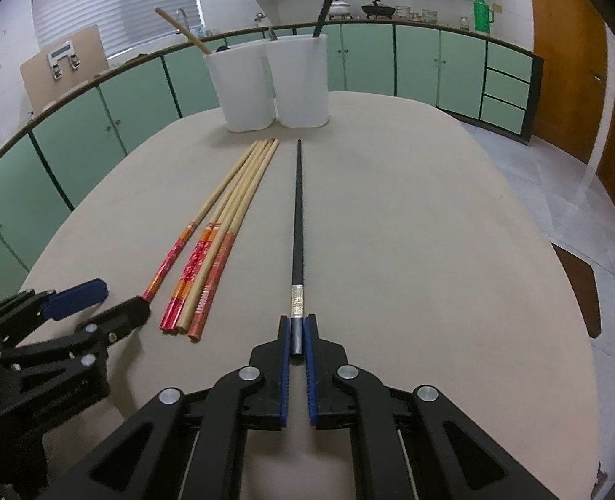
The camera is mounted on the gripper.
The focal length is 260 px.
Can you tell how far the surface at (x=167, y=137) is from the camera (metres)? The depth is 0.382 m.
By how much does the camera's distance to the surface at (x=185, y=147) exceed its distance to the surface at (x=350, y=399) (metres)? My estimate is 0.257 m.
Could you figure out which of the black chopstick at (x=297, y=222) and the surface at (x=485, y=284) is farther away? The black chopstick at (x=297, y=222) is further away.
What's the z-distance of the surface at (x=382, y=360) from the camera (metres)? 0.110 m or so.
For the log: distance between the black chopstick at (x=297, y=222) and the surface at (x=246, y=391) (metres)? Just about 0.123 m.
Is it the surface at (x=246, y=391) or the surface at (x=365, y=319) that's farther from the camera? I think the surface at (x=365, y=319).
